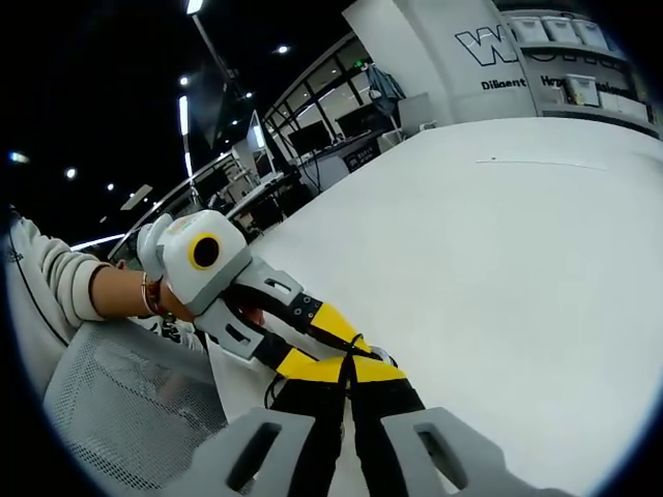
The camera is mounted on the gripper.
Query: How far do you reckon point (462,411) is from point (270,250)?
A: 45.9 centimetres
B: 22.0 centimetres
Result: A
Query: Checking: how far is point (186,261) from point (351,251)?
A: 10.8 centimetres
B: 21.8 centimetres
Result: B
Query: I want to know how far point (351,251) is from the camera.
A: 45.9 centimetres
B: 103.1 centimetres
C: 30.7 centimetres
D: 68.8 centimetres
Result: C
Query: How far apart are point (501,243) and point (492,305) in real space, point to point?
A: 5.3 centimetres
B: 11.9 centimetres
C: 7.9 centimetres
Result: C
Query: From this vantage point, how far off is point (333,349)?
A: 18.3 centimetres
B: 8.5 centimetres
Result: A
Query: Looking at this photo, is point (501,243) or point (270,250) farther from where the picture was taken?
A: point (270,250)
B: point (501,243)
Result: A
